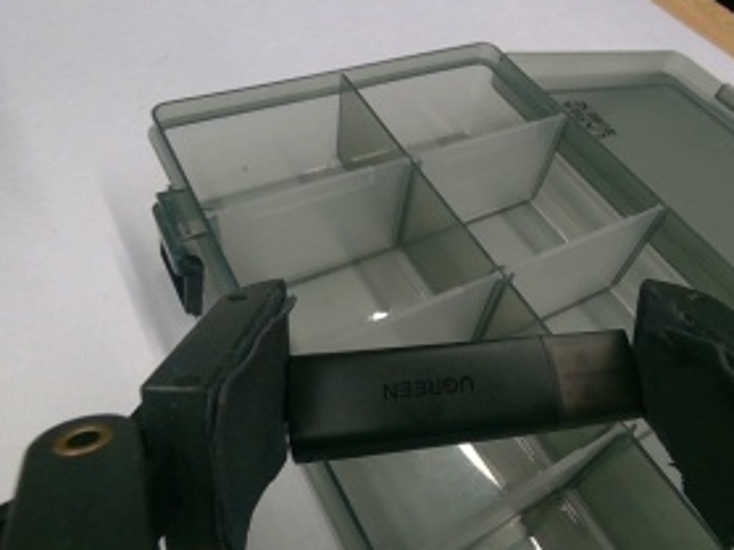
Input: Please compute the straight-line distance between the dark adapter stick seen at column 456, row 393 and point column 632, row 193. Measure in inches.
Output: Roughly 5.0in.
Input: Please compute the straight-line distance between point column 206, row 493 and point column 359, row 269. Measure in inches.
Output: Roughly 5.5in.
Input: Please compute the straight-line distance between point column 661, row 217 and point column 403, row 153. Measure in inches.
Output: Roughly 3.2in.
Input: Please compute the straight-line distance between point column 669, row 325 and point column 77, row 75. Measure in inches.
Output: Roughly 10.1in.
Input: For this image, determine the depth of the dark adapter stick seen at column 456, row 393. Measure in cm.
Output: It's 8.4cm away.
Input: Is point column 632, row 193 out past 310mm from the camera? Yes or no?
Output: No.
